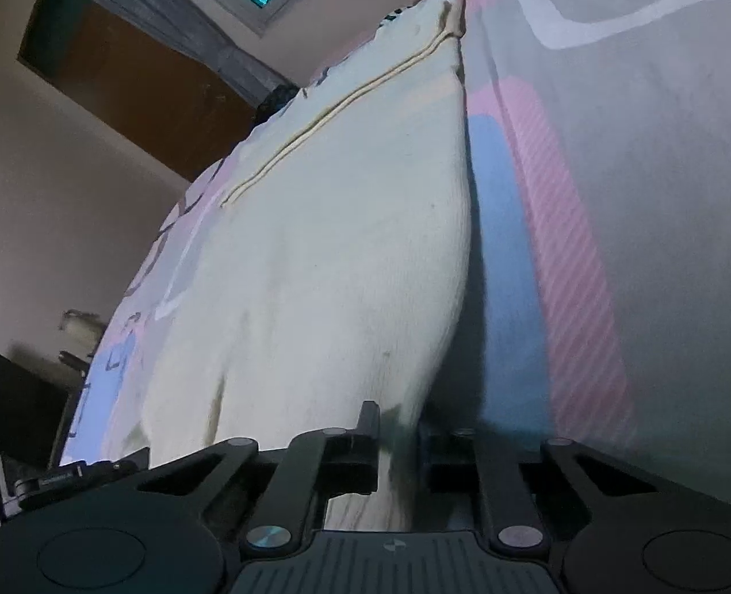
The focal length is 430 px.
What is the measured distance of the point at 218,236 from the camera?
0.510 meters

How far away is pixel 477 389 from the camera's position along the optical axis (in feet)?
0.494

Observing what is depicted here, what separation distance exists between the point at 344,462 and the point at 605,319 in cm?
9.6

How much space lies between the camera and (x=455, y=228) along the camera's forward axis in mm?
198

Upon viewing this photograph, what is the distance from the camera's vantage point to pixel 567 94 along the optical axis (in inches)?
7.50

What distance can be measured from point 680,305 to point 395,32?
0.489 metres

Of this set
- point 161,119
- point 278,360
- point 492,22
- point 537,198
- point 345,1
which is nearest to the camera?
point 537,198

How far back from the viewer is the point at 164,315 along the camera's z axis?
53.0cm

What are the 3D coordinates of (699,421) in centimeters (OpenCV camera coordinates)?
(9.2, 3.4, 8.9)

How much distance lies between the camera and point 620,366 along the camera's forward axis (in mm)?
115

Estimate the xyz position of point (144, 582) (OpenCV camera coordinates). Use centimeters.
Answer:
(-3.0, 3.7, 4.1)

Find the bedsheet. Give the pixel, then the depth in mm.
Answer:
(683,200), 120 mm

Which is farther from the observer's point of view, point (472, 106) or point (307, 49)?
point (307, 49)

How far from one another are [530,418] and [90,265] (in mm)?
2684

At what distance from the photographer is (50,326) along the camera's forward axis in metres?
1.884

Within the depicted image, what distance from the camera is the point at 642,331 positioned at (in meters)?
0.115

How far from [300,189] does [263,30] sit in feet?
6.739

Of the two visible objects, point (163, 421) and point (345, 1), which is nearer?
point (163, 421)
